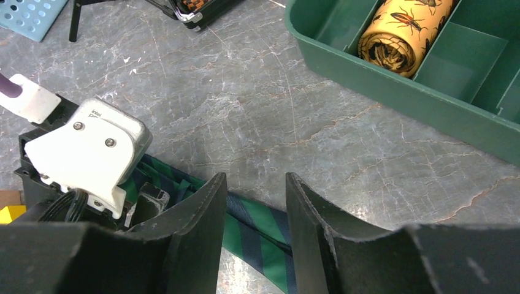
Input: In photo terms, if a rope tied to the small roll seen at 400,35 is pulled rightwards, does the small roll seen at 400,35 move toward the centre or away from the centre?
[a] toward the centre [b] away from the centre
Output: [b]
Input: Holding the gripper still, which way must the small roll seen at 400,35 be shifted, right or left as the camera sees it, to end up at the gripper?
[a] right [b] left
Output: [b]
